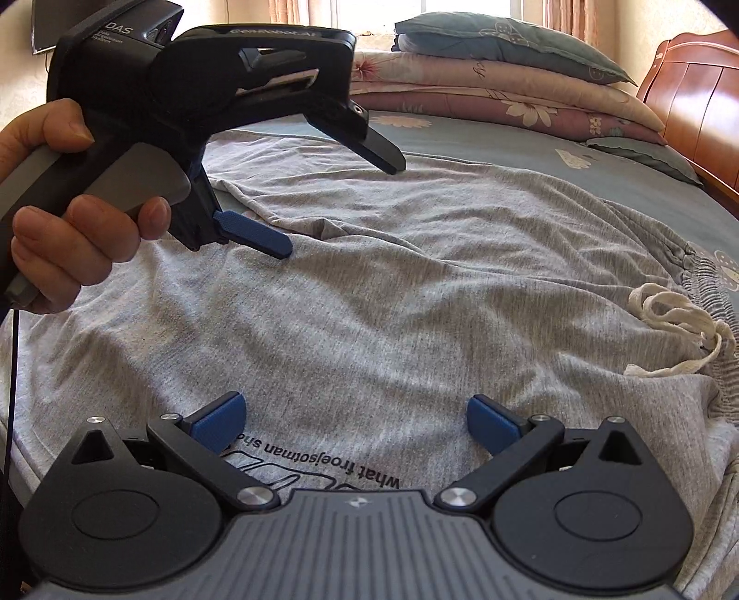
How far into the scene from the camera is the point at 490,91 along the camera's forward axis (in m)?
0.723

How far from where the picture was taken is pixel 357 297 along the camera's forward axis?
0.663ft

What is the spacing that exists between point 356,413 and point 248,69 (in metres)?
0.148

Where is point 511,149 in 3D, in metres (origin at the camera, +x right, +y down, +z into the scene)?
(0.265, -0.291, 0.505)

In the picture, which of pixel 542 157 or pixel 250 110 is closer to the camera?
pixel 250 110

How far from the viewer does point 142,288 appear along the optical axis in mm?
227

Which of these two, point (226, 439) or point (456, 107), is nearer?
point (226, 439)

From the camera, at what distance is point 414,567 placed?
3.8 centimetres

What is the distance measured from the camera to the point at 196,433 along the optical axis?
9.5cm

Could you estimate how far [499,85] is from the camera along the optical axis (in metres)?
0.699

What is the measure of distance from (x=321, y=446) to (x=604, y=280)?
223mm

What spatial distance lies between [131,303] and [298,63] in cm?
19.9

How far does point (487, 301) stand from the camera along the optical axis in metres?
0.182

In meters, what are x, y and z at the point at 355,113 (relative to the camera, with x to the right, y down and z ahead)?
(-0.001, -0.085, 0.125)

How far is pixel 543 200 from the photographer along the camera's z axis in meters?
0.300

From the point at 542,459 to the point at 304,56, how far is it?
15.1 cm

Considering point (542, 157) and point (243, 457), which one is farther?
point (542, 157)
